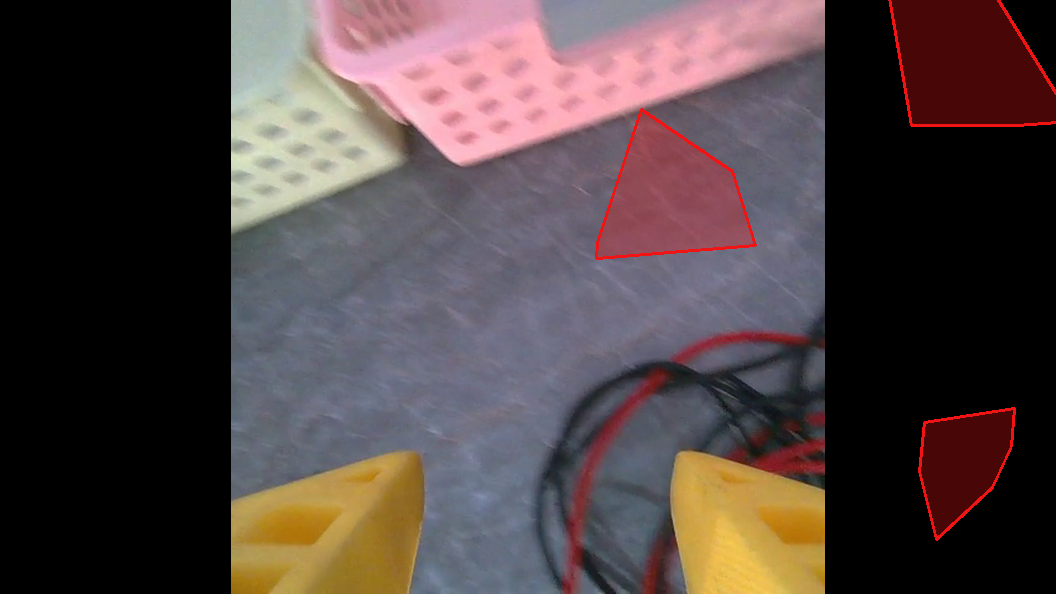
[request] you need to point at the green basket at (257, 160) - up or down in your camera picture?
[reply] up
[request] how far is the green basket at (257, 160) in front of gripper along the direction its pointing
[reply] 12.4 centimetres
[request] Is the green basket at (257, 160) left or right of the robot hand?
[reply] left
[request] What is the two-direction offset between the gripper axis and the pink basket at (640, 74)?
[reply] right by 3.4 centimetres, up by 6.7 centimetres
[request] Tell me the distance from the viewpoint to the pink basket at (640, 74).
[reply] 18.0 centimetres
